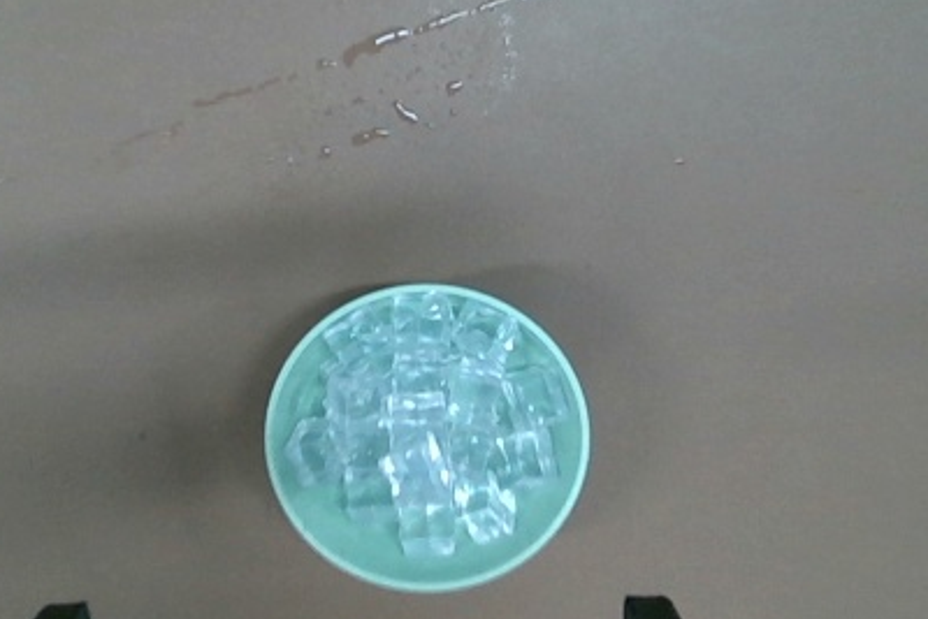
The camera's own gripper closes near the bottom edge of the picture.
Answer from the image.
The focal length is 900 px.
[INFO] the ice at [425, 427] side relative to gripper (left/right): Right
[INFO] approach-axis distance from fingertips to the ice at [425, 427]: 21.8 cm
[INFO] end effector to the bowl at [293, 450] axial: 20.9 cm
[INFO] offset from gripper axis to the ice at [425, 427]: 1.6 cm to the right, 2.5 cm down
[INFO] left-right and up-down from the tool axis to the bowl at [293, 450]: 3.9 cm to the left, 3.2 cm down
